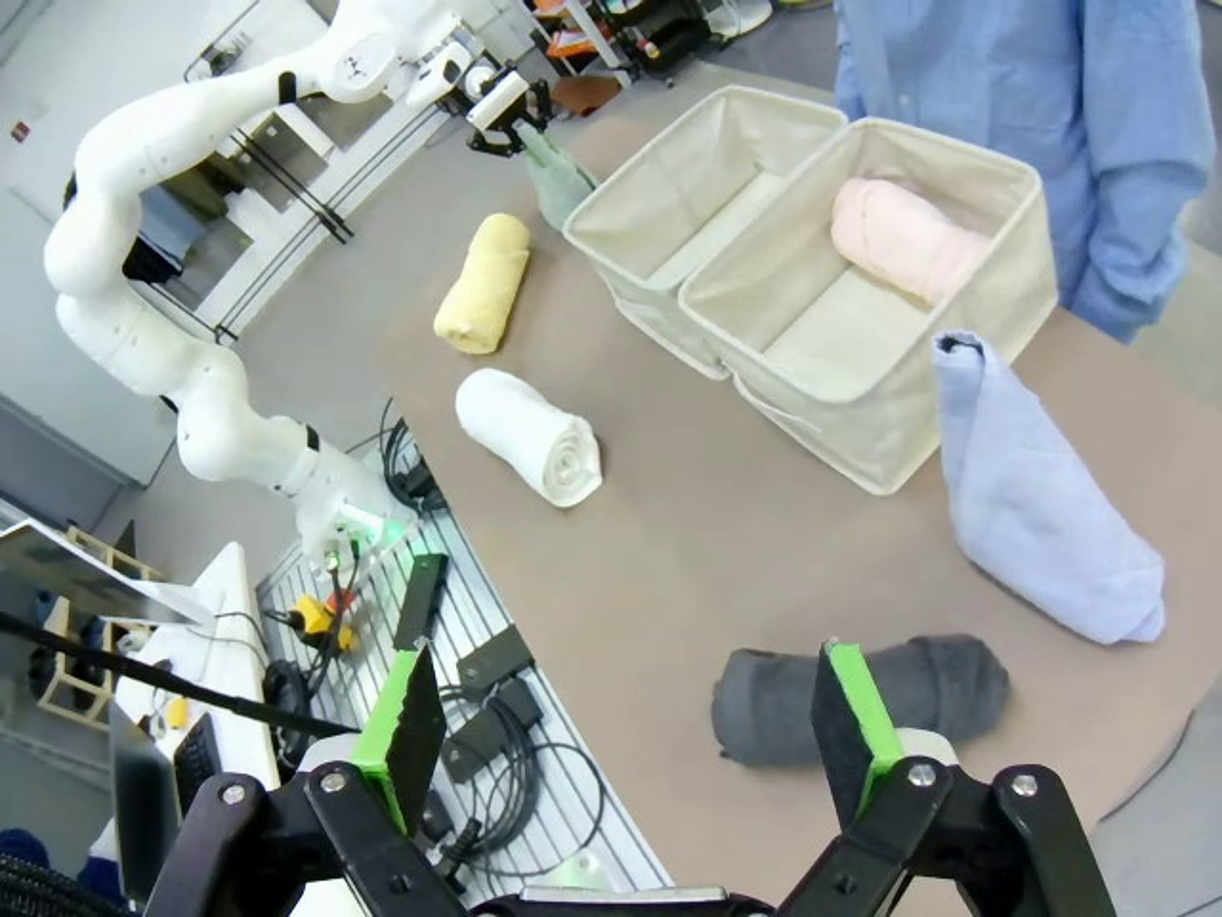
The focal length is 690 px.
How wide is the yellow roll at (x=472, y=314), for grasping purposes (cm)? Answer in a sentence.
For the yellow roll at (x=472, y=314), the width is 8cm.
